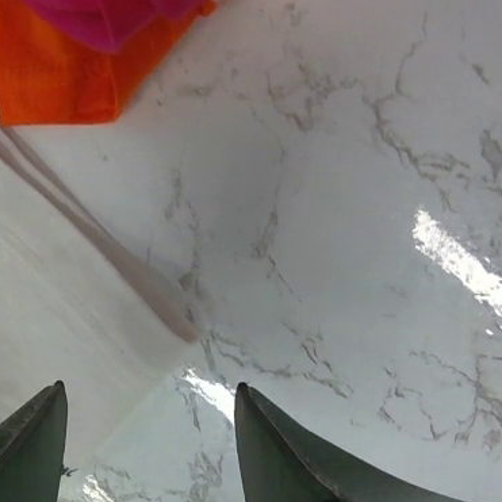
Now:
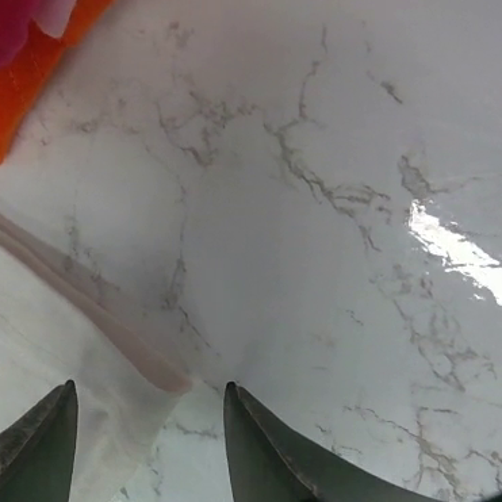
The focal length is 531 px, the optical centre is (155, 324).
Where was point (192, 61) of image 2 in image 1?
[303, 38]
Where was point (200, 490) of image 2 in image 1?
hidden
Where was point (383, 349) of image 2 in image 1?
[451, 301]
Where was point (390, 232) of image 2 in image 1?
[466, 196]
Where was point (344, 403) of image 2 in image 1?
[410, 349]
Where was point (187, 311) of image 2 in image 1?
[275, 260]
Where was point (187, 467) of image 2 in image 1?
hidden
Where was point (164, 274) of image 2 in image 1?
[257, 225]
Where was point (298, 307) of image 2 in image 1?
[377, 260]
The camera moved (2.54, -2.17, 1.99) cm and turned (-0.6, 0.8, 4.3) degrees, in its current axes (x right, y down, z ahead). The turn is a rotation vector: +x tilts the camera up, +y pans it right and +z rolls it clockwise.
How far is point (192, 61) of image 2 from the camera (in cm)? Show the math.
Match in image 1: (303, 38)
Lens distortion: small
Corrected for the turn = (303, 38) rotated by (0.6, -0.8, -4.3) degrees = (274, 22)
Disparity in x = 274 − 192 = 82 px
Pixels from centre = 274 − 155 = 119 px
Depth = (focal length × move right − pixels from centre × move ahead) ÷ disparity = (531 × 2.54 − 119 × 1.99) ÷ 82 = (1348.74 − 236.81) ÷ 82 = 1111.93 ÷ 82 = 13.6 cm
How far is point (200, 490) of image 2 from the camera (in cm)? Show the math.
Match in image 1: hidden, so can't triangulate
Depth ≈ 16.5 cm
